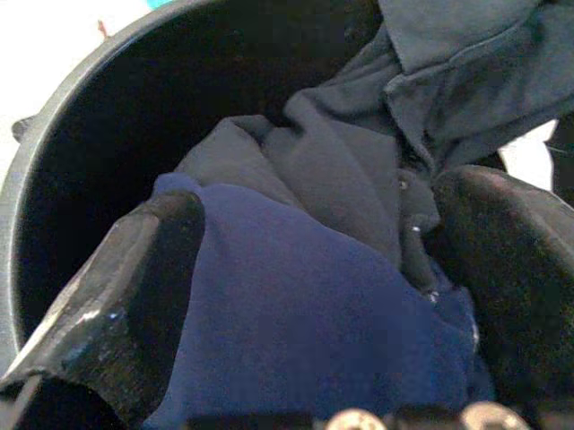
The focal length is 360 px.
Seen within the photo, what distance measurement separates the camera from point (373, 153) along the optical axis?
0.176m

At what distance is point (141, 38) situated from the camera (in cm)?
17.8

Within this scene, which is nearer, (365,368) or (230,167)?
(365,368)

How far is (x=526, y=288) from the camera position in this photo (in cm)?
6.9

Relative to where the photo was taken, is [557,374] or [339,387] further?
[339,387]

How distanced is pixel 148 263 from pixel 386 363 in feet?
0.222

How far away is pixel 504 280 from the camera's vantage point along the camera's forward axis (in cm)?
7.6

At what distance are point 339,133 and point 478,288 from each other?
0.363ft

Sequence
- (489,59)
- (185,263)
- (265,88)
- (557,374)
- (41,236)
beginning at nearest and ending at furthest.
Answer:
1. (557,374)
2. (185,263)
3. (41,236)
4. (489,59)
5. (265,88)

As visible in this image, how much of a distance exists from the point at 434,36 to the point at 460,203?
0.136 m

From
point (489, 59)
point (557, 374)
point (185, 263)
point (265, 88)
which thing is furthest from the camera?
point (265, 88)

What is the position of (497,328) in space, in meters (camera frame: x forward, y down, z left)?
(0.076, 0.025, -0.044)

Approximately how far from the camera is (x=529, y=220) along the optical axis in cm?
6.8

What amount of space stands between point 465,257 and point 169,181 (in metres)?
0.103

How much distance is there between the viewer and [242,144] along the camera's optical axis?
0.176m

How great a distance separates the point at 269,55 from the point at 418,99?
0.325ft

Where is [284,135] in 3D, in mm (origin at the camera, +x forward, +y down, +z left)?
(189, -38, 1)

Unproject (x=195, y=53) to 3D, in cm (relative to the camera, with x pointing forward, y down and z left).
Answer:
(20.9, -9.0, 5.3)

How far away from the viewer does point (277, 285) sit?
0.104m

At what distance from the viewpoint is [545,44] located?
179 millimetres

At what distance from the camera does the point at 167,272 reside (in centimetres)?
7.1

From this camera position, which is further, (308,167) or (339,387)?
(308,167)

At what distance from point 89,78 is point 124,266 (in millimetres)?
135
